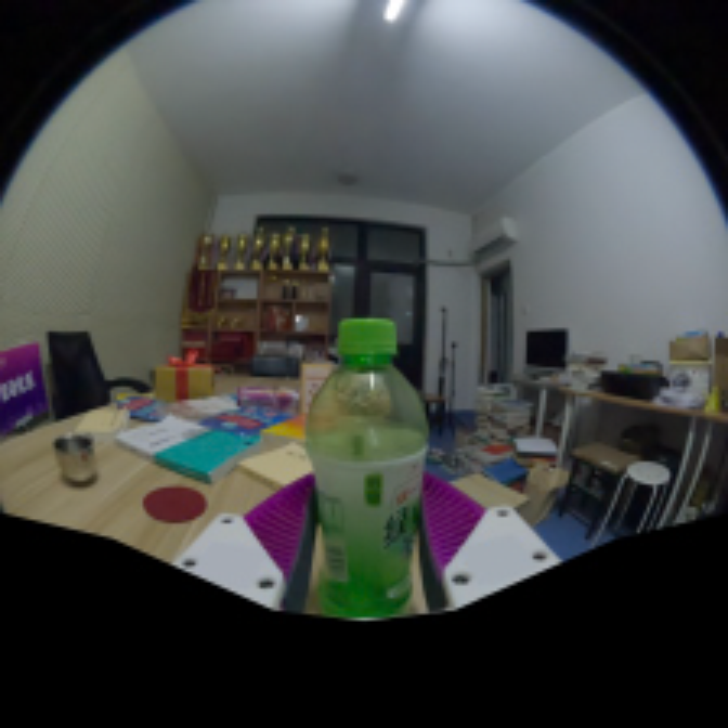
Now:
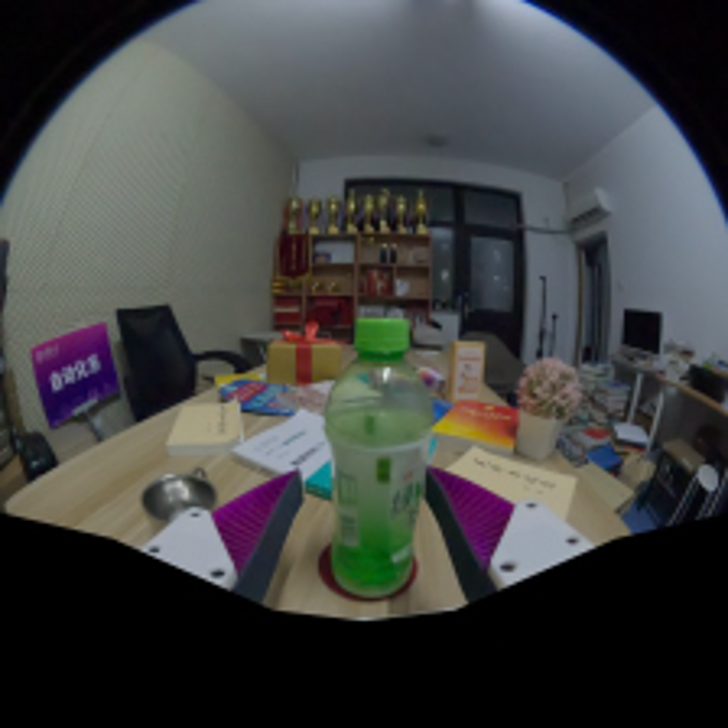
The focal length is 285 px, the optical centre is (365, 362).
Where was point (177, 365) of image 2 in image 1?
[93, 389]
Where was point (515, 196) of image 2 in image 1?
[419, 232]
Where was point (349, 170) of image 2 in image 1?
[261, 207]
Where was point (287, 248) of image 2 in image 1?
[196, 283]
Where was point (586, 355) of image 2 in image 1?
[492, 379]
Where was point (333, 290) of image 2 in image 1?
[236, 326]
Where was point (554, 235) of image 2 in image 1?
[457, 267]
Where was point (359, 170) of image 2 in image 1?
[270, 207]
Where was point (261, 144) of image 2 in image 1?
[185, 177]
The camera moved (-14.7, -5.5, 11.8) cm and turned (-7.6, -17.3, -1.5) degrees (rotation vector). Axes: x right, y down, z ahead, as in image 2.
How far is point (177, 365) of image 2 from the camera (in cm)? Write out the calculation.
Match in image 1: (93, 389)
Lens distortion: too large to triangulate
Depth by eye ≈ 133.7 cm
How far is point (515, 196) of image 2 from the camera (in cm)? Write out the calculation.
Match in image 1: (419, 232)
Lens distortion: too large to triangulate
Depth by eye ≈ 285.7 cm
